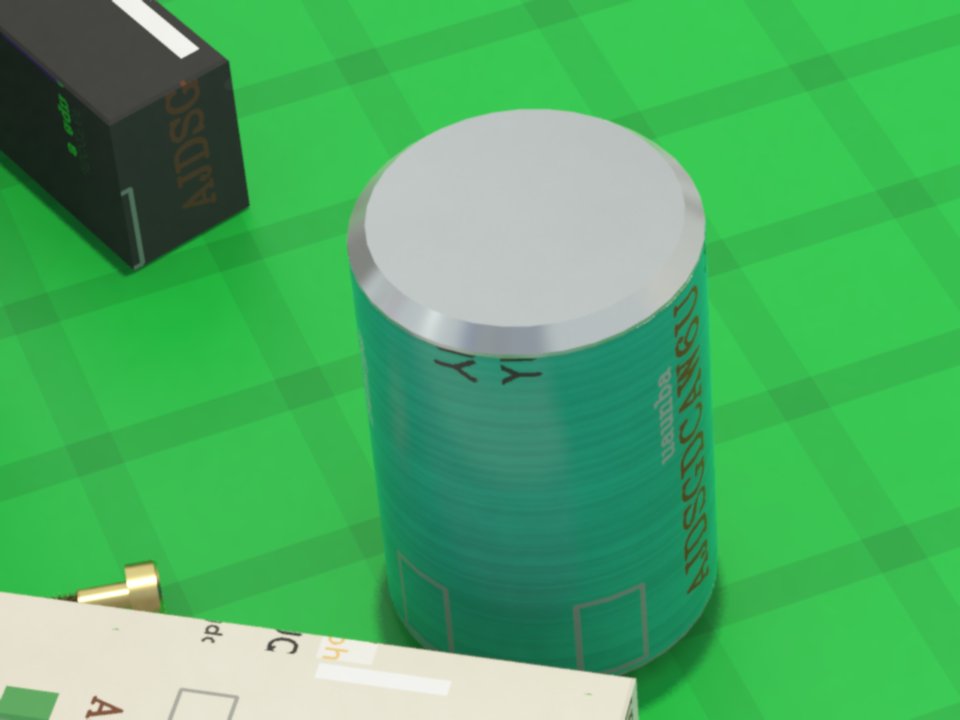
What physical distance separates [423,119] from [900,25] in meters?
0.125

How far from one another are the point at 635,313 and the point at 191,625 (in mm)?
118

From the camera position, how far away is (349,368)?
961 millimetres

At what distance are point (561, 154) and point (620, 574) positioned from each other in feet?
0.297

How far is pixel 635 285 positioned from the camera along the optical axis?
81.5 centimetres

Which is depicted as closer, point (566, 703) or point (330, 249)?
point (566, 703)

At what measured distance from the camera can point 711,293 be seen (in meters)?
0.971

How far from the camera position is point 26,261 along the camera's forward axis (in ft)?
3.265

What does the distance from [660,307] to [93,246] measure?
0.225 metres

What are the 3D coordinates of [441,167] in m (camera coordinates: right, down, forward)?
(-0.008, -0.040, 0.845)

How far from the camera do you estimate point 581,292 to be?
81.5 cm

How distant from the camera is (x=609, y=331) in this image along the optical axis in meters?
0.811

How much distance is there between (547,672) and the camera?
2.731ft

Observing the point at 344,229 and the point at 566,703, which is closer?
the point at 566,703

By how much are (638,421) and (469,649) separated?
77mm

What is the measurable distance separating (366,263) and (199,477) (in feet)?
0.420

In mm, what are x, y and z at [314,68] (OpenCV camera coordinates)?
(-43, -75, 1040)

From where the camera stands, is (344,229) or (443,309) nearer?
(443,309)

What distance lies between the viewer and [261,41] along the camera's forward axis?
1.049 metres

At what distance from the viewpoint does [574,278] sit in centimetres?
81.8

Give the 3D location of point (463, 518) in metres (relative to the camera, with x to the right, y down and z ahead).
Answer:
(-0.003, 0.033, 0.848)
